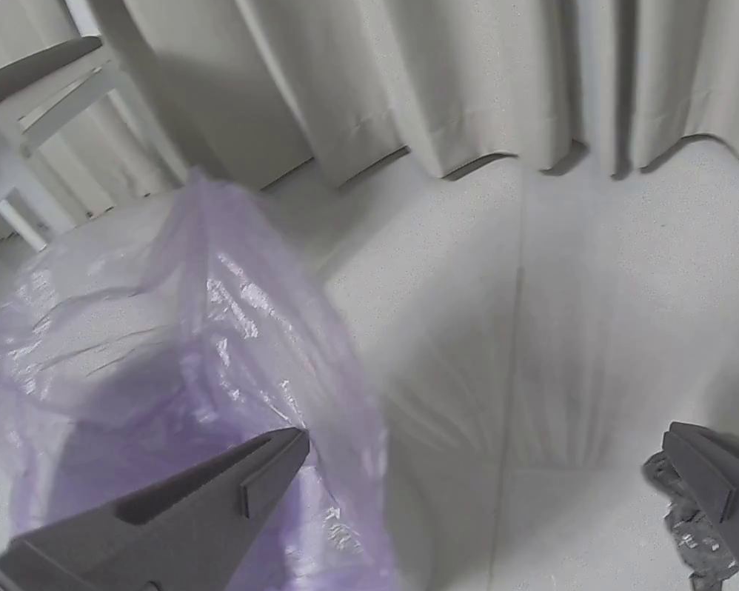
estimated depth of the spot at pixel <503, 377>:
15.2 in
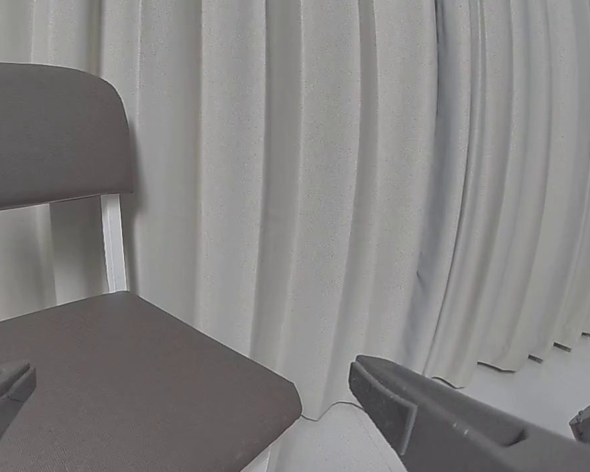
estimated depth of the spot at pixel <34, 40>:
17.6 in
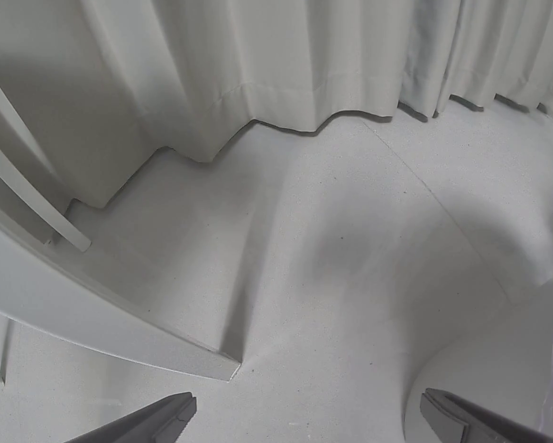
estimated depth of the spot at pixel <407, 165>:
16.3 in
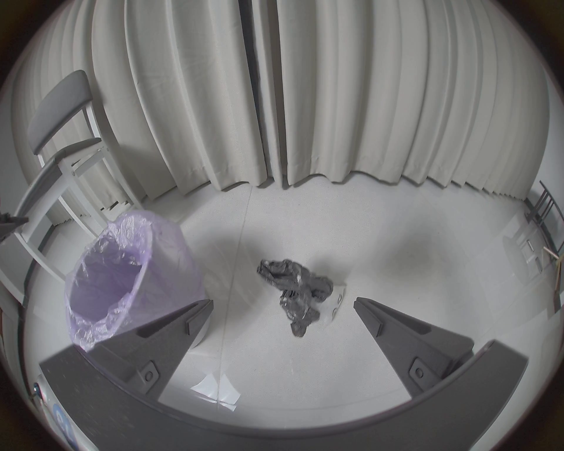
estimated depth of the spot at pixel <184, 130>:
19.5 in
